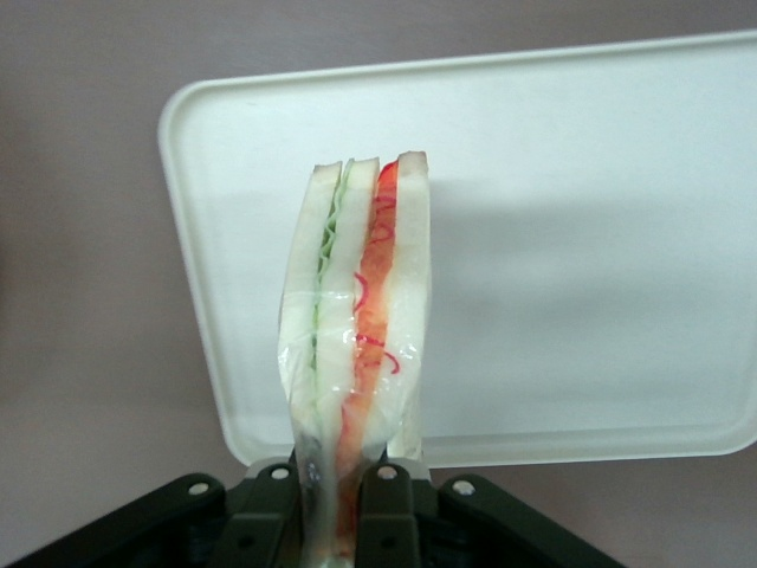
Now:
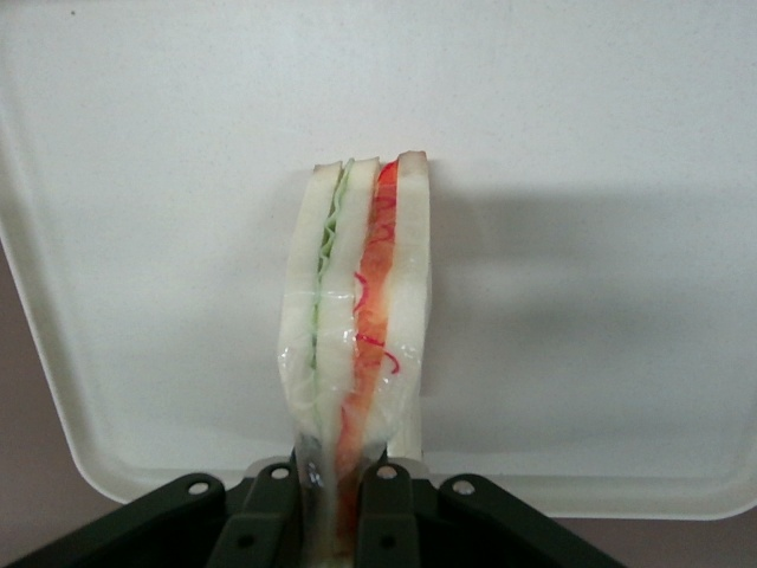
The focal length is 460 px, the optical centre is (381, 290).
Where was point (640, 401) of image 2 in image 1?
[665, 366]
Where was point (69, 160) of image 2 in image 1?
[239, 207]
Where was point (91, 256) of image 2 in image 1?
[250, 277]
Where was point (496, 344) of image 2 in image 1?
[557, 329]
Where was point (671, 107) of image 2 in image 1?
[679, 153]
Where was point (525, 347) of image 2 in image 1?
[579, 329]
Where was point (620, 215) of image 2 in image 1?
[646, 230]
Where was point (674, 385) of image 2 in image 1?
[690, 352]
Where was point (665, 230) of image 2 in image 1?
[678, 238]
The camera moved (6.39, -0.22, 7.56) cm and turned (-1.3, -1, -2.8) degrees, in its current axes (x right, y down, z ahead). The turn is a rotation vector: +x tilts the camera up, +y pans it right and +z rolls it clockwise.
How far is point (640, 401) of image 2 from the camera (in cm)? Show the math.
Same point in image 1: (665, 366)
Lens distortion: small
Without the rotation = (665, 366) rotated by (1.3, 1, 2.8) degrees = (671, 370)
Disparity in x = 671 - 640 = 31 px
Pixels from centre = 671 - 381 = 290 px
Depth = (focal length * move right - pixels from centre * move ahead) / disparity = (460 * 6.39 - 290 * 7.56) / 31 = (2939.4 - 2192.4) / 31 = 747 / 31 = 24.1 cm
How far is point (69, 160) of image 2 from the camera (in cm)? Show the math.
Same point in image 1: (239, 207)
Lens distortion: small
Without the rotation = (239, 207) rotated by (1.3, 1, 2.8) degrees = (252, 190)
Disparity in x = 252 - 69 = 183 px
Pixels from centre = 252 - 381 = -129 px
Depth = (focal length * move right - pixels from centre * move ahead) / disparity = (460 * 6.39 - (-129) * 7.56) / 183 = (2939.4 - (-975.24)) / 183 = 3914.64 / 183 = 21.4 cm
